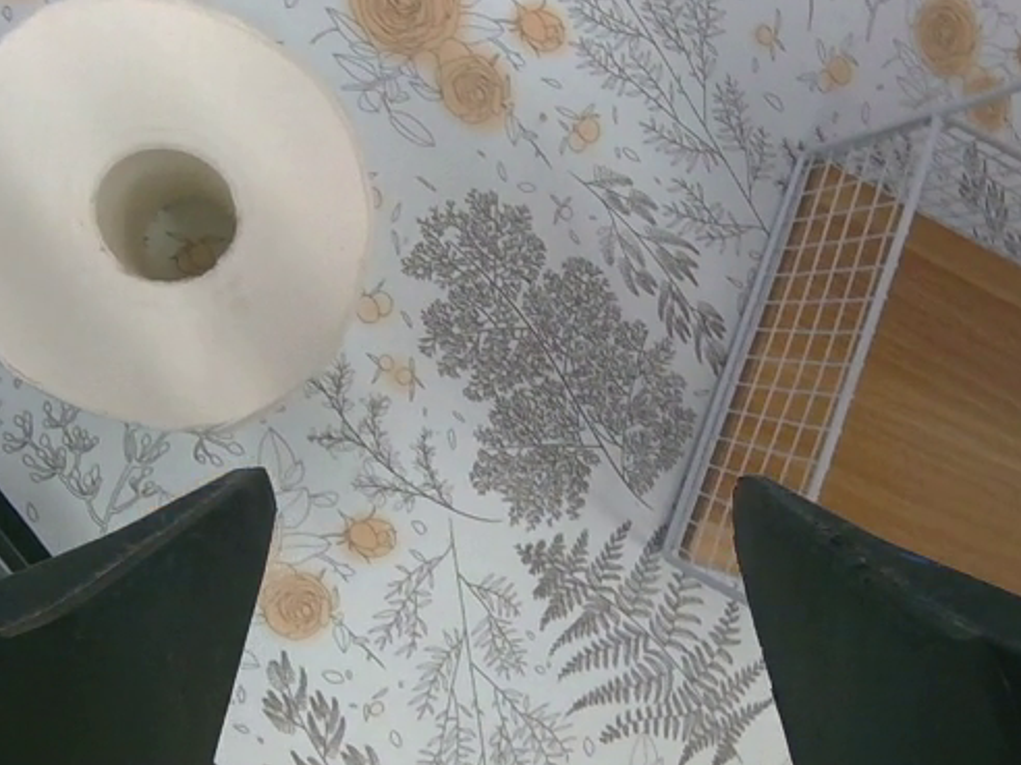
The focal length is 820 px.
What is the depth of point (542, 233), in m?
0.343
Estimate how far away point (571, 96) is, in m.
0.342
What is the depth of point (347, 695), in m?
0.336
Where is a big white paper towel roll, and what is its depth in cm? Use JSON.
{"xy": [123, 197], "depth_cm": 21.8}
